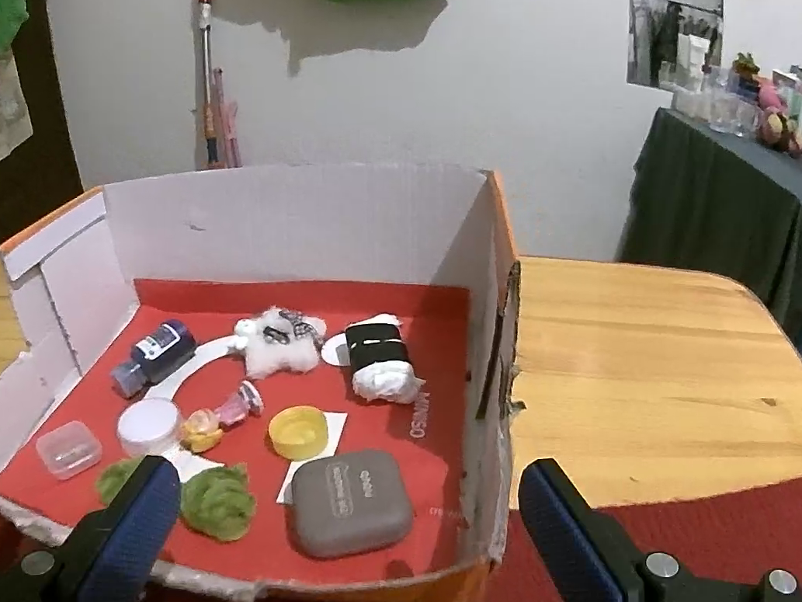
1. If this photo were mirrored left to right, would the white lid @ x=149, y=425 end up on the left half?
no
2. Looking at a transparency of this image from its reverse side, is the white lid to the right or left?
right
